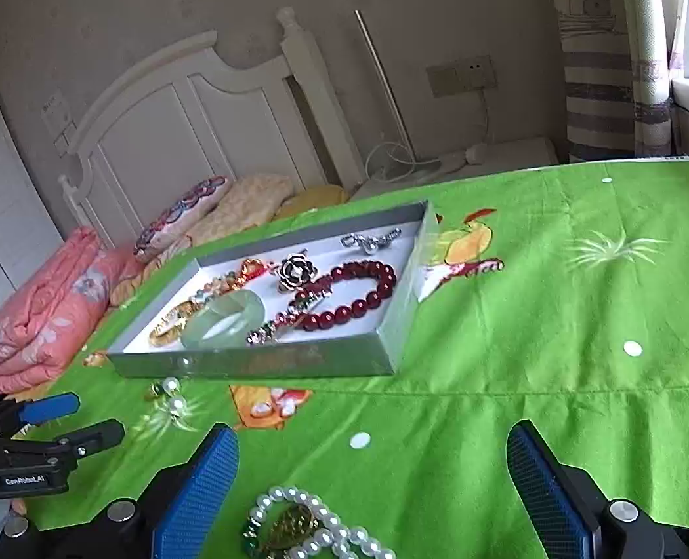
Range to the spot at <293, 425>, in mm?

216 millimeters

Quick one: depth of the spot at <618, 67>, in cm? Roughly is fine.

51 centimeters

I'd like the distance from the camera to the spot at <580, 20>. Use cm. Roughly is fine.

52 centimeters

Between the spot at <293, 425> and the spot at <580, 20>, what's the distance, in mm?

765 millimeters

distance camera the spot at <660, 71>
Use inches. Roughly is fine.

13 inches

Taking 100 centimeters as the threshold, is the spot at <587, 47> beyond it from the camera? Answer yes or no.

no

